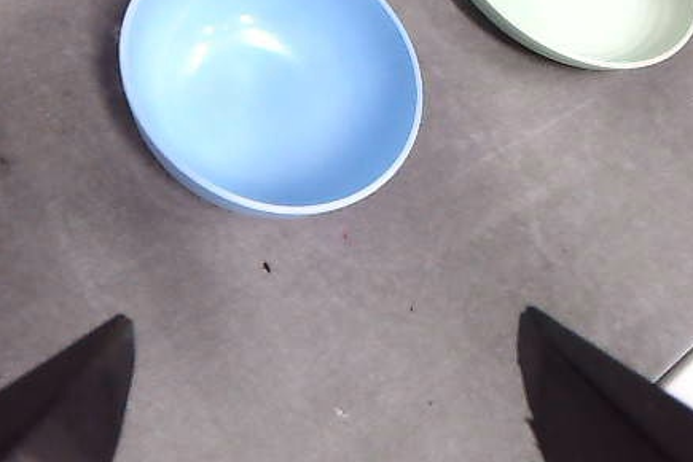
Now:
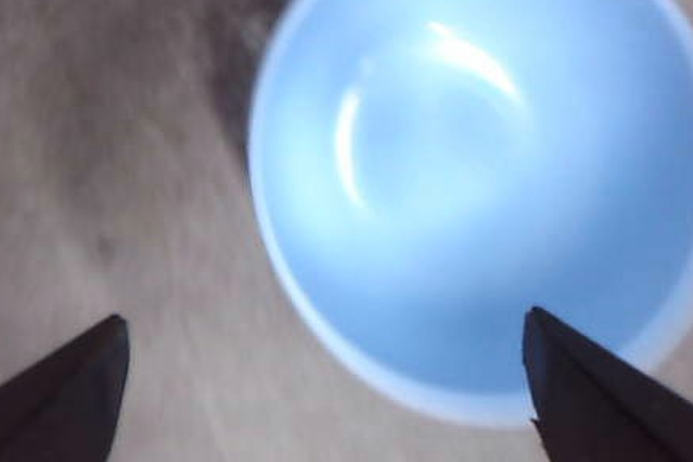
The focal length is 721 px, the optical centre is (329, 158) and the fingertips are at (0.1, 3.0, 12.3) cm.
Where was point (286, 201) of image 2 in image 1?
[147, 104]
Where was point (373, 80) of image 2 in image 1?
[204, 46]
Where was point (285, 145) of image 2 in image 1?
[143, 72]
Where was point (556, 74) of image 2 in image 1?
[322, 50]
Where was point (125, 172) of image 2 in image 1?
[22, 114]
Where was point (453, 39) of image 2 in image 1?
[257, 26]
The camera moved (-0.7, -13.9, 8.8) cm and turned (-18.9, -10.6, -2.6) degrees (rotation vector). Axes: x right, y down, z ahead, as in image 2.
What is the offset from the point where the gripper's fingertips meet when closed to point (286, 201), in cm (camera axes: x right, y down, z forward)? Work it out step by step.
In image 1: (147, 104)
Lens distortion: small
With the camera's turn undone = (147, 104) rotated by (18.9, 10.6, 2.6) degrees = (284, -152)
Shift in y = -152 - 201 = -353 px
Pixels from centre = -152 - 158 = -310 px
Depth = (focal length × move down - pixels from centre × move ahead) / shift = (721 × (-13.9) - (-310) × 8.8) / (-353) = (-10021.9 - (-2728)) / (-353) = -7293.9 / (-353) = 20.7 cm
Right of the camera = (x - centre x) × depth / focal length = (286 - 329) × 20.7 / 721 = -1.2 cm
Down from the camera = (y - centre y) × depth / focal length = (201 - 158) × 20.7 / 721 = 1.2 cm
Offset = (right, down, depth) - fingertips = (-1.2, 1.2, 20.7) - (0.1, 3.0, 12.3) = (-1.3, -1.8, 8.4) cm
If I closed now, would that point be between the fingertips? no
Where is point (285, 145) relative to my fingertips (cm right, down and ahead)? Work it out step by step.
In image 1: (143, 72)
Lens distortion: small
With the camera's turn undone = (143, 72) rotated by (18.9, 10.6, 2.6) degrees = (280, -189)
Shift in y = -189 - 145 = -334 px
Pixels from centre = -189 - 158 = -347 px
Depth = (focal length × move down - pixels from centre × move ahead) / shift = (721 × (-13.9) - (-347) × 8.8) / (-334) = (-10021.9 - (-3053.6)) / (-334) = -6968.3 / (-334) = 20.9 cm
Right of the camera = (x - centre x) × depth / focal length = (285 - 329) × 20.9 / 721 = -1.3 cm
Down from the camera = (y - centre y) × depth / focal length = (145 - 158) × 20.9 / 721 = -0.4 cm
Offset = (right, down, depth) - fingertips = (-1.3, -0.4, 20.9) - (0.1, 3.0, 12.3) = (-1.4, -3.4, 8.6) cm
If I closed now, would that point be between the fingertips? no
